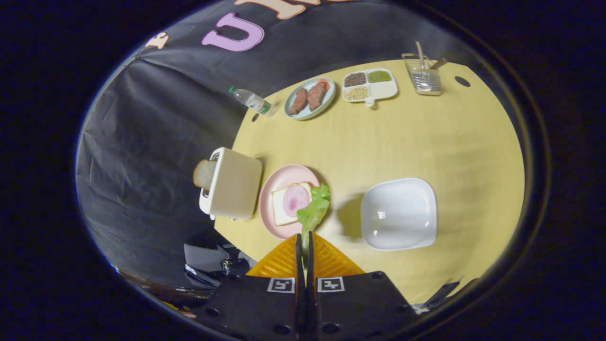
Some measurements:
i need the depth for the cream toaster seen at (234, 184)
Measure in cm. Just the number. 42.6
i need the depth for the pink plate seen at (277, 182)
Measure in cm. Just the number. 44.3
i need the depth for the spot at (184, 222)
Measure in cm. Just the number. 75.9
i need the depth for the white square tray seen at (399, 213)
Measure in cm. Just the number. 24.7
